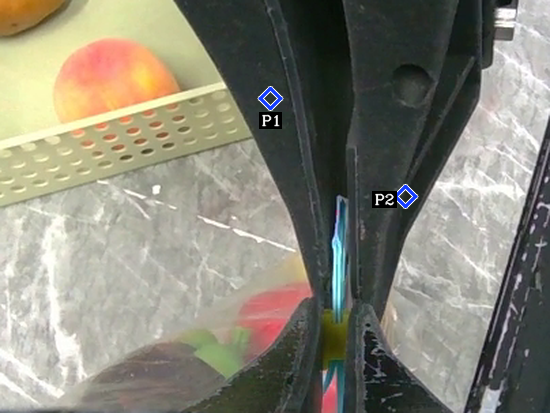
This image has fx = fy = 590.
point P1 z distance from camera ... 5.1 inches
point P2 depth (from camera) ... 6.2 inches
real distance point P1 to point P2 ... 2.0 inches
